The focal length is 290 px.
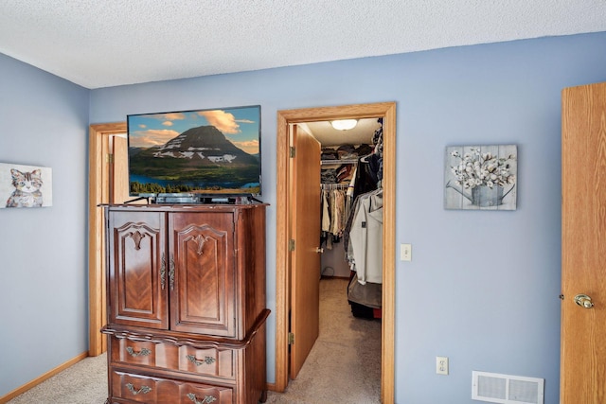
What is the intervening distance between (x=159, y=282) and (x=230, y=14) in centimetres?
163

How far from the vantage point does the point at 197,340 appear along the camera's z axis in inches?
70.5

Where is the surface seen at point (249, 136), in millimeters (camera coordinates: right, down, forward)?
(-352, -430, 1938)

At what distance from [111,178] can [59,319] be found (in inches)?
49.5

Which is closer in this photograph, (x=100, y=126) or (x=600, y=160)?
(x=600, y=160)

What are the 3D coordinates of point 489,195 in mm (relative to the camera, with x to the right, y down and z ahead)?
(1160, -41, 1836)

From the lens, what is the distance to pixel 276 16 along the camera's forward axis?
160cm

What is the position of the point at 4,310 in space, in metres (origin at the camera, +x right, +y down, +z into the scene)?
(-2.06, 0.75, 2.03)

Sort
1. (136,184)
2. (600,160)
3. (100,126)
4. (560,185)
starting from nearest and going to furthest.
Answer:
1. (600,160)
2. (560,185)
3. (136,184)
4. (100,126)

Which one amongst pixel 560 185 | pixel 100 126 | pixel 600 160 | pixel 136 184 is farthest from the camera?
pixel 100 126

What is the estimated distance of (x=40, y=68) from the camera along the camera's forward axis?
2248 mm

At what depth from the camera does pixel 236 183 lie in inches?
78.7

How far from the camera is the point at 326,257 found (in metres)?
5.39

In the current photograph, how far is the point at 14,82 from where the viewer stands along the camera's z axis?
6.86ft

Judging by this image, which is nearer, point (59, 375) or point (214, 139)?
point (214, 139)

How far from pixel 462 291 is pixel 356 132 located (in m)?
2.74

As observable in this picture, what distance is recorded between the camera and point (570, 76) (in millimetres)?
1764

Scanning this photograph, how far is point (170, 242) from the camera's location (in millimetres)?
1841

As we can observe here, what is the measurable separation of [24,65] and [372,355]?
3637 millimetres

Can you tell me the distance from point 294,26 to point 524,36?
1.39m

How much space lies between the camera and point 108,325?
1.96 meters

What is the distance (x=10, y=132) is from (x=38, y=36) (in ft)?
2.44
